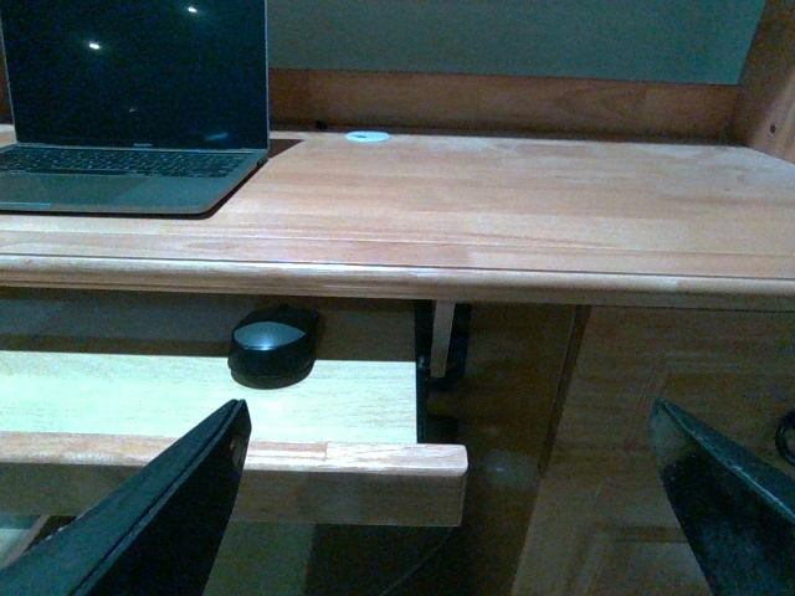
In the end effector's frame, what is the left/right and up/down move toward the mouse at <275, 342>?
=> left by 9.2 centimetres and down by 12.2 centimetres
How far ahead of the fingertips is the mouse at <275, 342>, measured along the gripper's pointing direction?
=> 20.3 centimetres
